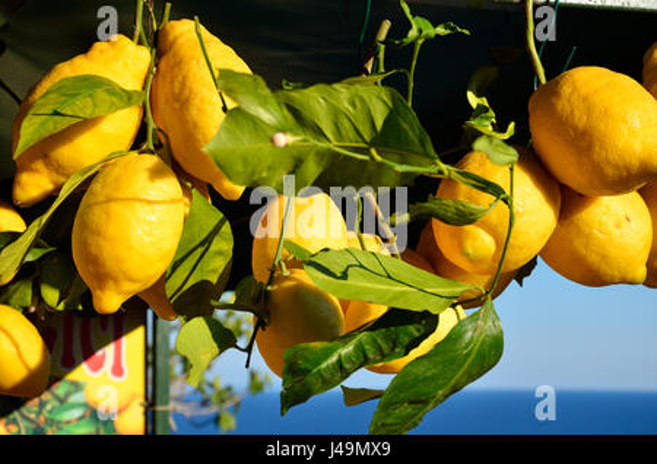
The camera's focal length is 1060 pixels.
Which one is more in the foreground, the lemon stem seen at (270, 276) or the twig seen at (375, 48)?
the lemon stem

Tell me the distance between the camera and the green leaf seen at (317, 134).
roughly 56.4 cm

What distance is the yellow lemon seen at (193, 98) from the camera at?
roughly 64.8 cm

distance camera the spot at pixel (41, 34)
roughly 81.6 cm

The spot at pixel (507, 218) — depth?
roughly 65.8 cm

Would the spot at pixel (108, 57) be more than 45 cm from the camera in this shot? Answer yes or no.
yes

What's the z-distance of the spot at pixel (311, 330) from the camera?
roughly 62.8 cm

